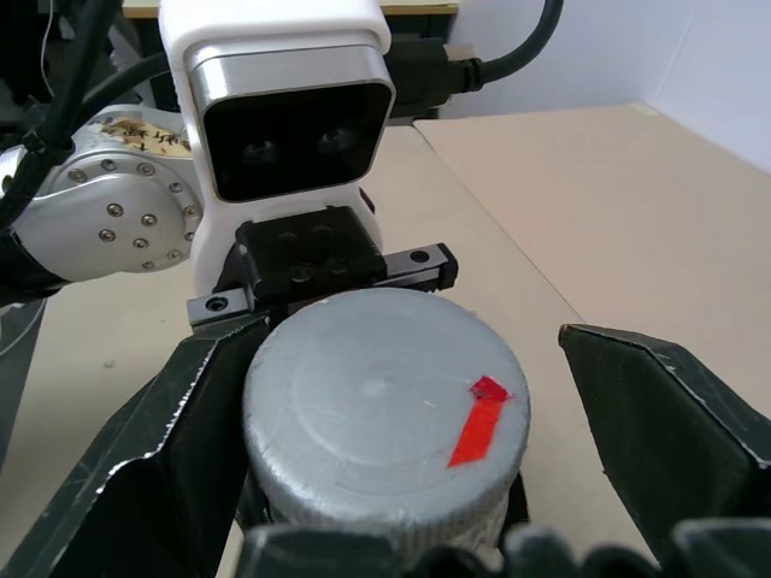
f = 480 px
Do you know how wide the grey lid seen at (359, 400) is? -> The real-world width of the grey lid seen at (359, 400) is close to 4.5 cm.
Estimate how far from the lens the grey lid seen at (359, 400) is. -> The photo places the grey lid seen at (359, 400) at a depth of 7.4 cm.
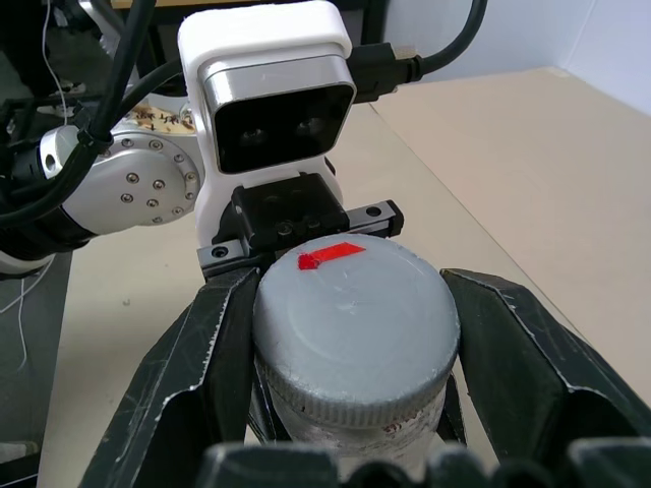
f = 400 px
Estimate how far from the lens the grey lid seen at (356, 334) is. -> The photo places the grey lid seen at (356, 334) at a depth of 8.5 cm.
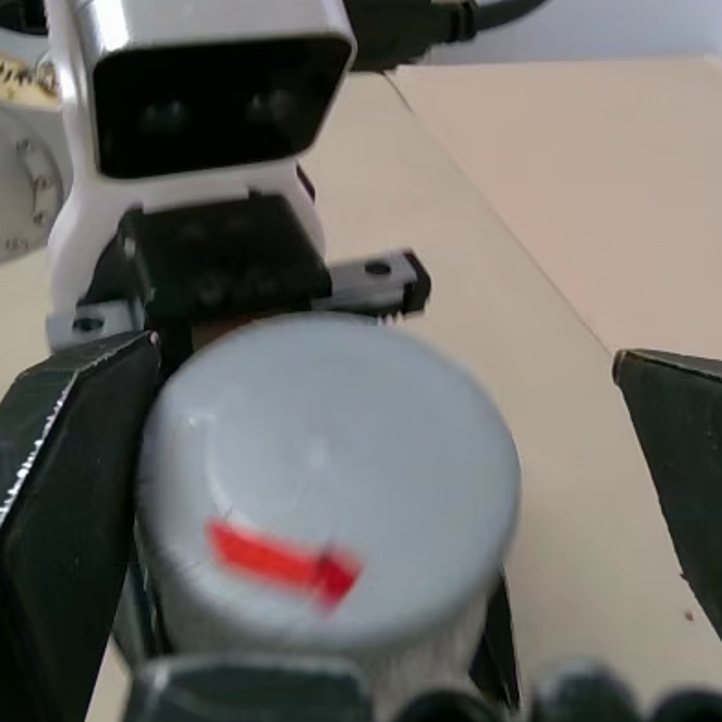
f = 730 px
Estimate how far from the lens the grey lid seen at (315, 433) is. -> The photo places the grey lid seen at (315, 433) at a depth of 9.0 cm.
